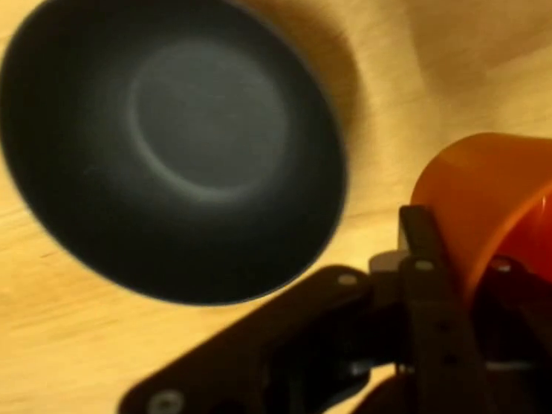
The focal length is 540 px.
What's farther from the viewpoint: the cup at pixel (488, 173) or the bowl at pixel (205, 118)? Answer: The bowl
What's farther from the viewpoint: point (459, 84) or point (523, 408)? Answer: Point (459, 84)
What's farther from the viewpoint: point (453, 312) or point (81, 97)? Answer: Point (81, 97)
What's farther from the viewpoint: point (339, 272) or point (247, 147)? Answer: Point (247, 147)
What's the z-distance of point (504, 71) from the camera? Roughly is fine. Answer: 27 cm
Let me check the distance from the cup at pixel (488, 173) to point (504, 71). Roughly is fine. Answer: 16 cm
